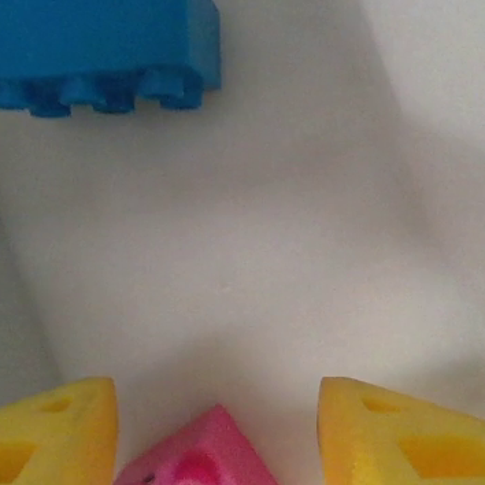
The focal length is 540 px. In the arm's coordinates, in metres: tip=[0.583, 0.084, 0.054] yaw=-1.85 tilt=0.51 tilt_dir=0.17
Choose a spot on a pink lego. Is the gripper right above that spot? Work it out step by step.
Pink lego: at (204, 474)
Where the gripper would land: (253, 349)
Error right in the image ≈ -0.006 m
Error up in the image ≈ -0.020 m
Image right, in the arm's axes = (cos(yaw), sin(yaw)) = (cos(-1.85), sin(-1.85)) = (-0.276, -0.961)
Image up, in the arm's axes = (-sin(yaw), cos(yaw)) = (0.961, -0.276)
Move = error right * image right + error up * image up = -0.006 * (-0.276, -0.961) + (-0.020) * (0.961, -0.276) = (-0.018, 0.011) m
New position = tip + move = (0.583, 0.084) + (-0.018, 0.011) = (0.565, 0.095) m
Length of the move = sqrt((-0.018)^2 + 0.011^2) = 0.021 m
Lined up (within 0.02 m)? 0.021 >= 0.02, so no
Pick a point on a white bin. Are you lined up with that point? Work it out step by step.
White bin: at (404, 204)
Where the gripper would land: (253, 349)
Error right in the image ≈ 0.034 m
Error up in the image ≈ 0.034 m
Image right, in the arm's axes = (cos(yaw), sin(yaw)) = (cos(-1.85), sin(-1.85)) = (-0.276, -0.961)
Image up, in the arm's axes = (-sin(yaw), cos(yaw)) = (0.961, -0.276)
Move = error right * image right + error up * image up = 0.034 * (-0.276, -0.961) + 0.034 * (0.961, -0.276) = (0.023, -0.042) m
New position = tip + move = (0.583, 0.084) + (0.023, -0.042) = (0.606, 0.042) m
Length of the move = sqrt(0.023^2 + (-0.042)^2) = 0.048 m
Lined up (within 0.02 m)? 0.048 >= 0.02, so no
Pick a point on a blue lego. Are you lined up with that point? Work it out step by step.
Blue lego: at (100, 37)
Where the gripper would land: (253, 349)
Error right in the image ≈ -0.022 m
Error up in the image ≈ 0.065 m
Image right, in the arm's axes = (cos(yaw), sin(yaw)) = (cos(-1.85), sin(-1.85)) = (-0.276, -0.961)
Image up, in the arm's axes = (-sin(yaw), cos(yaw)) = (0.961, -0.276)
Move = error right * image right + error up * image up = -0.022 * (-0.276, -0.961) + 0.065 * (0.961, -0.276) = (0.069, 0.003) m
New position = tip + move = (0.583, 0.084) + (0.069, 0.003) = (0.652, 0.087) m
Length of the move = sqrt(0.069^2 + 0.003^2) = 0.069 m
Lined up (within 0.02 m)? 0.069 >= 0.02, so no
